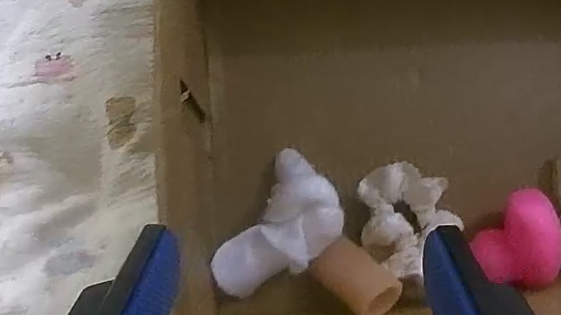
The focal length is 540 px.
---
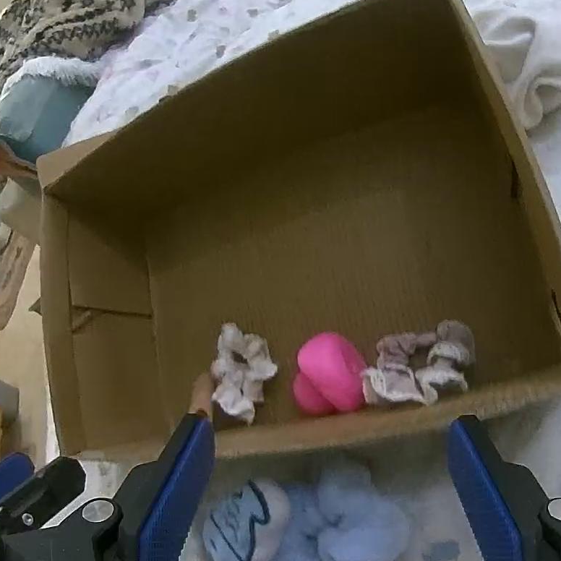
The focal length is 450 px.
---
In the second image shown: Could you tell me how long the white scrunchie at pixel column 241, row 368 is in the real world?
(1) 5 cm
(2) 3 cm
1
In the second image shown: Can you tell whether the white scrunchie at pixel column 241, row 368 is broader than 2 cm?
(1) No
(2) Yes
2
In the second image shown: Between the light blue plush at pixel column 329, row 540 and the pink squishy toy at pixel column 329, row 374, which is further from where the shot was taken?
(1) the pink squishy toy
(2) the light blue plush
1
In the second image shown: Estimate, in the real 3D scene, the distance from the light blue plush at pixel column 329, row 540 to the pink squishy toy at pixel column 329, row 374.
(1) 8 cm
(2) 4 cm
1
